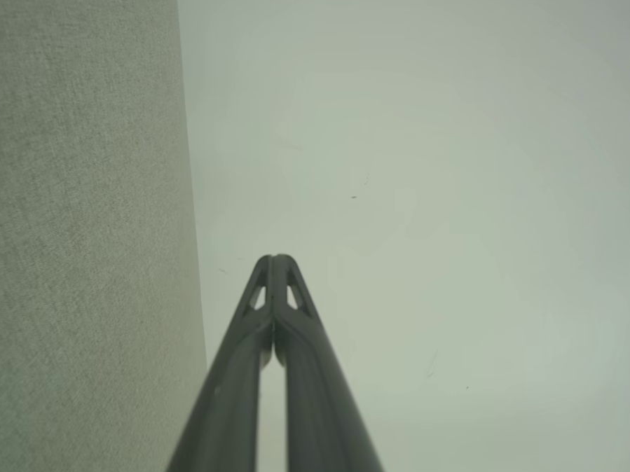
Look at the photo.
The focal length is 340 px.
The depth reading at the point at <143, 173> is 211 millimetres.
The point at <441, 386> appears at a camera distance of 753 millimetres.
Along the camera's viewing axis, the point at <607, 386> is 746 millimetres out.
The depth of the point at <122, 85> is 174 millimetres.
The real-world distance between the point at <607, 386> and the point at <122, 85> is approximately 981 millimetres.
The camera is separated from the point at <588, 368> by 724 millimetres.
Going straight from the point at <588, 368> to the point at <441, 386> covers 279 millimetres.
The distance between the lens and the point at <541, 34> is 462 millimetres.
